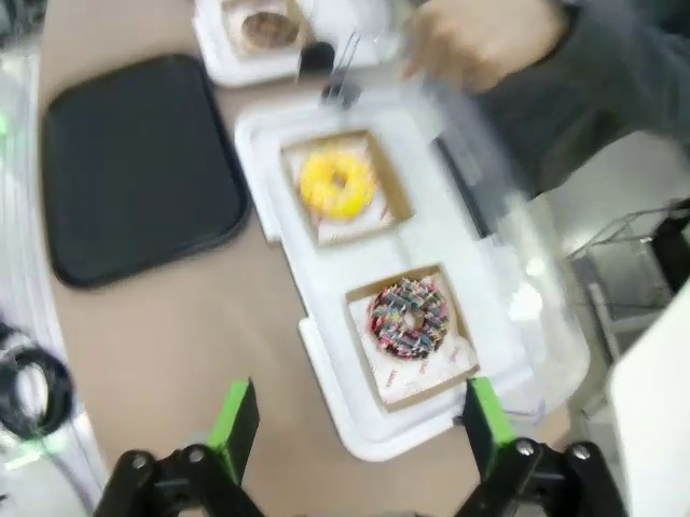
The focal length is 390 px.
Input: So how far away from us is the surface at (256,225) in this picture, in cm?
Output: The camera is 45.4 centimetres from the surface at (256,225).
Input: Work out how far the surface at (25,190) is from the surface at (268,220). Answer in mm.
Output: ~493 millimetres
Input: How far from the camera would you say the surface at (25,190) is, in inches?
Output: The camera is 20.1 inches from the surface at (25,190).
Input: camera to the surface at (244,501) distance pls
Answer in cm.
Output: The surface at (244,501) sits about 8.5 centimetres away.
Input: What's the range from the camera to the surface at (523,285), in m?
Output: Estimated at 0.314 metres.
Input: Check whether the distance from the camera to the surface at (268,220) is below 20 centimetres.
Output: No.
